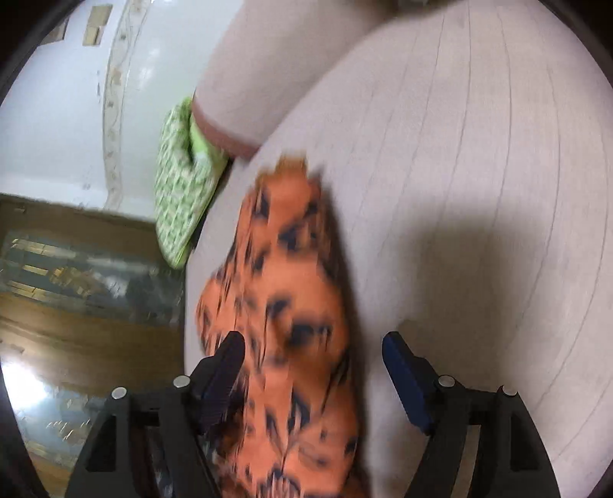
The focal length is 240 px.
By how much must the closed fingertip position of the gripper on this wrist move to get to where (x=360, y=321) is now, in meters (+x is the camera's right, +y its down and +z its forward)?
(0.039, 0.005, 0.052)

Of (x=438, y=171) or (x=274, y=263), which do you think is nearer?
(x=438, y=171)

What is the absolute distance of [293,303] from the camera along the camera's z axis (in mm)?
178

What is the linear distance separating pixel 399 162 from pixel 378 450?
0.762ft

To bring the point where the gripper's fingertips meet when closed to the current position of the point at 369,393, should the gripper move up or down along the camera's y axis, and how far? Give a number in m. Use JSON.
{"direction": "down", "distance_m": 0.058}

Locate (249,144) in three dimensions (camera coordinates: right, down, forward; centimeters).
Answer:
(-13.9, -28.8, 47.7)

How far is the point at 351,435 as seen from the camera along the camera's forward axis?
0.14m

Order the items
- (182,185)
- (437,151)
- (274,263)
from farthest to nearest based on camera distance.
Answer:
1. (182,185)
2. (274,263)
3. (437,151)

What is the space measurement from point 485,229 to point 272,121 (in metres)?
0.45

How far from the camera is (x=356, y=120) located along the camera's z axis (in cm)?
23.0

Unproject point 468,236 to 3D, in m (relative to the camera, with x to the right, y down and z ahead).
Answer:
(0.098, -0.020, 0.120)

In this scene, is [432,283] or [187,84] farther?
[187,84]

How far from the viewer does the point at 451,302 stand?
0.406ft

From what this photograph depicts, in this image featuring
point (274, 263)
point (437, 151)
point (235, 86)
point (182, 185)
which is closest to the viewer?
point (437, 151)

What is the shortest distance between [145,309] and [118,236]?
46.2 centimetres

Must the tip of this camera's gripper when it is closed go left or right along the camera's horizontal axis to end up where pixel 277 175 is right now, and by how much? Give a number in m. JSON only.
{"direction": "left", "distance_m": 0.035}

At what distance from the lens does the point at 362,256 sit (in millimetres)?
193

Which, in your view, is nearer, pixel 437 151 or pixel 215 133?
pixel 437 151

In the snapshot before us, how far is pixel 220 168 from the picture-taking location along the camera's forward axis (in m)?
0.57

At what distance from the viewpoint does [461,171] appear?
12.7cm

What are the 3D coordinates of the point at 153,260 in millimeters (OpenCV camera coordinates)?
(-920, -48, 1155)

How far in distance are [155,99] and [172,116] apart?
13.6 centimetres

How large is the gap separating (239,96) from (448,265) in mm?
481

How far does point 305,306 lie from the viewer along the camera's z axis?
0.574 ft

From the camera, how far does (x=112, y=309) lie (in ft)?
3.07

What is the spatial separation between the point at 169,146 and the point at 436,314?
30.34 inches

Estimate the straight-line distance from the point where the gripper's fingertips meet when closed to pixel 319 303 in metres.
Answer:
0.05
